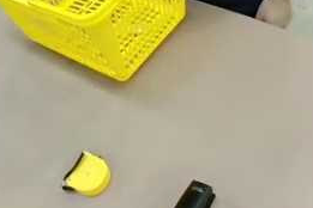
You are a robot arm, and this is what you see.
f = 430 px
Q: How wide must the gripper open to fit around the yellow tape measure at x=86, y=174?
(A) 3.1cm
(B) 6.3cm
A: (B) 6.3cm
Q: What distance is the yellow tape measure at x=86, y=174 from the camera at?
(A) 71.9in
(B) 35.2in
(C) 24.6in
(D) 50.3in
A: (C) 24.6in
